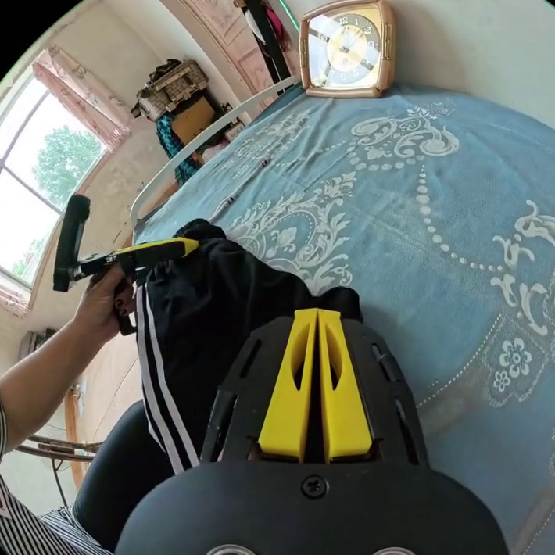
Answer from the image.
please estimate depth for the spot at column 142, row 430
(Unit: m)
The spot at column 142, row 430 sits about 0.370 meters away.
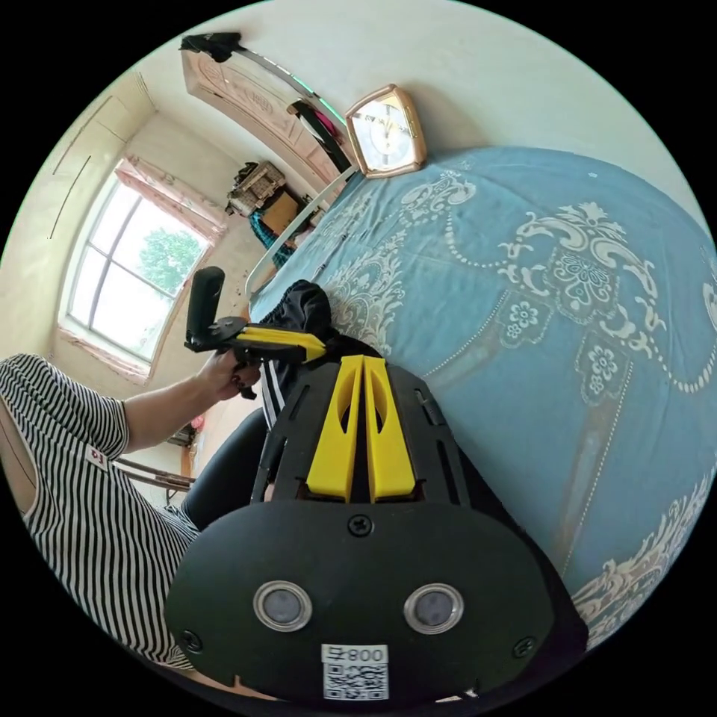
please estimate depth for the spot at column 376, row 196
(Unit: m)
The spot at column 376, row 196 sits about 0.838 meters away.
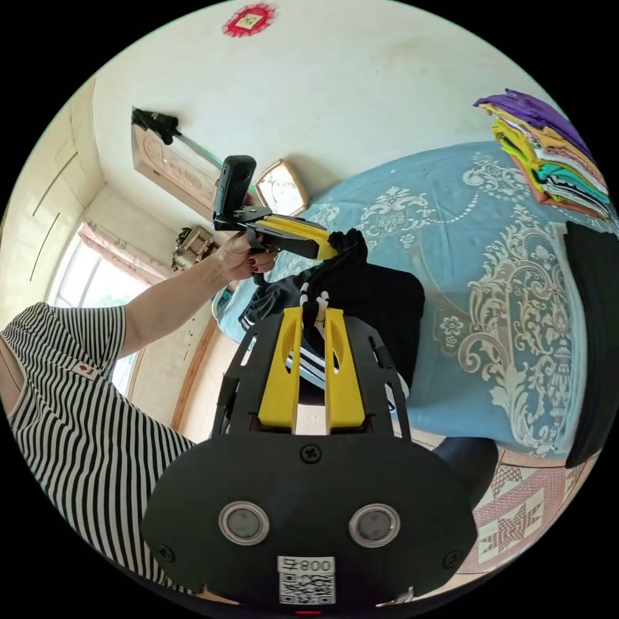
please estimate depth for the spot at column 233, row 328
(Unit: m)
The spot at column 233, row 328 sits about 1.196 meters away.
